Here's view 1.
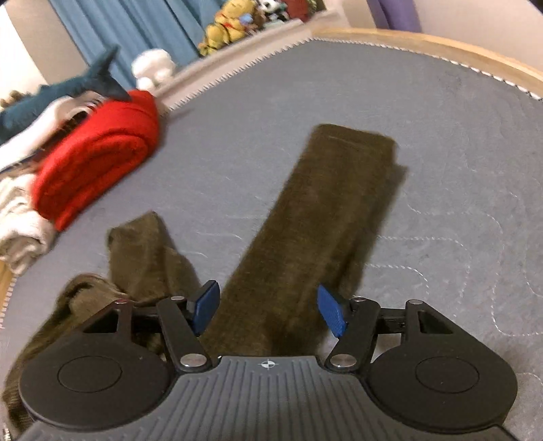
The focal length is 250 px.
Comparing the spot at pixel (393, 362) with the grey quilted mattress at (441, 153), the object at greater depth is the grey quilted mattress at (441, 153).
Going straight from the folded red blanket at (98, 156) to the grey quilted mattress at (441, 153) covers 90 cm.
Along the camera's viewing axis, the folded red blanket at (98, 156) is 67 cm out.
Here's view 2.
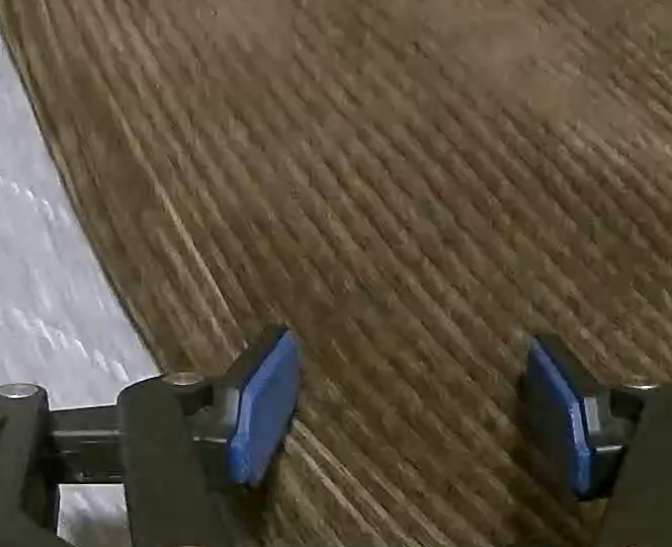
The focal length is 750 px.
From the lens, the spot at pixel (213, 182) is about 21 cm away.
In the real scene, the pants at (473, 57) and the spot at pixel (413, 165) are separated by 4 cm, point to point.
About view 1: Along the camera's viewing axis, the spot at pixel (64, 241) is 73 cm out.
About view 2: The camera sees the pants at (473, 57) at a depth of 22 cm.
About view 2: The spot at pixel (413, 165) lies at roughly 21 cm from the camera.
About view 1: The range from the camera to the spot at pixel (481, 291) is 16 cm.
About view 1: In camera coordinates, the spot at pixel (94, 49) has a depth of 116 cm.
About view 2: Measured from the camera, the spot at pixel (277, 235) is 20 cm away.
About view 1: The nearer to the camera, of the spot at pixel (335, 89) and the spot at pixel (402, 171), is the spot at pixel (402, 171).
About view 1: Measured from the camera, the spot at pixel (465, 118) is 28 cm away.
